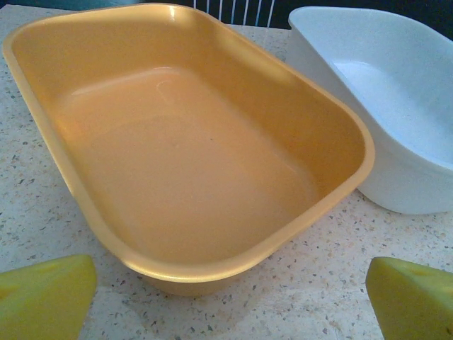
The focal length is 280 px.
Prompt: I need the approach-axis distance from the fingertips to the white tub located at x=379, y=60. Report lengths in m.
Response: 0.299 meters

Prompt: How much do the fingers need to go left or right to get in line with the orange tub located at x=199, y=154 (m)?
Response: left: 0.026 meters

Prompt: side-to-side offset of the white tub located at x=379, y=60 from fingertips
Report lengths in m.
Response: right: 0.183 meters

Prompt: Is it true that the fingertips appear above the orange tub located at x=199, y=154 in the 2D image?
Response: no

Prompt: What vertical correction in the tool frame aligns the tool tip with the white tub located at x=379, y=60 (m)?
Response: up: 0.039 meters

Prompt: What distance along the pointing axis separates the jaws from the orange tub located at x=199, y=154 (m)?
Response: 0.136 meters

